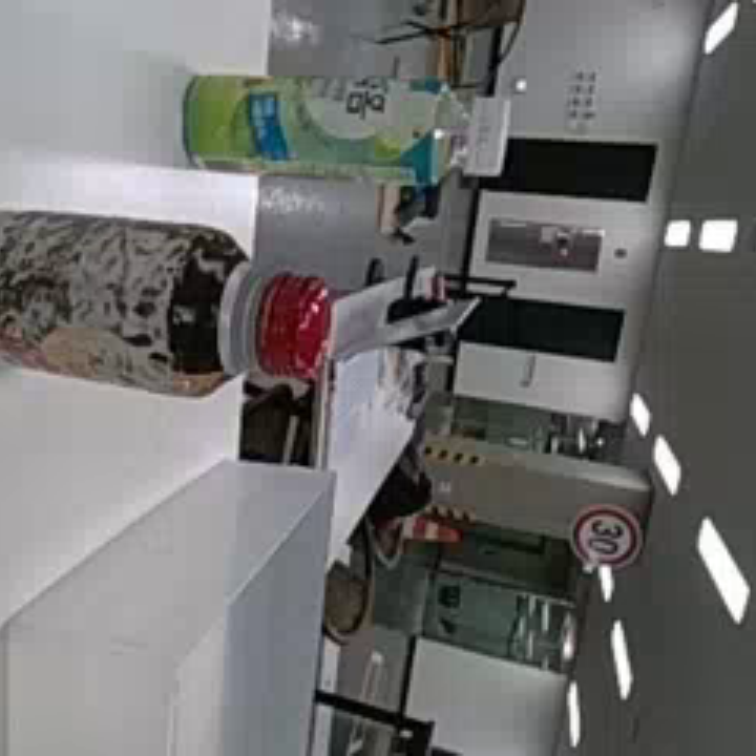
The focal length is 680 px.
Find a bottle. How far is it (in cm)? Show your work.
Location: (127, 303)
Opposite edges: (144, 389), (159, 226)
Size in pixels = sqrt((159 - 144)^2 + (389 - 226)^2) = 164 px
Real size ≈ 5.9 cm
Depth = focal length * real size / size in pixels = 680 * 5.9 / 164 = 24.5 cm
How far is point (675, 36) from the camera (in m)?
8.49
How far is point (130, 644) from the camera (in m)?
0.30
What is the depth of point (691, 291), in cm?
737.6
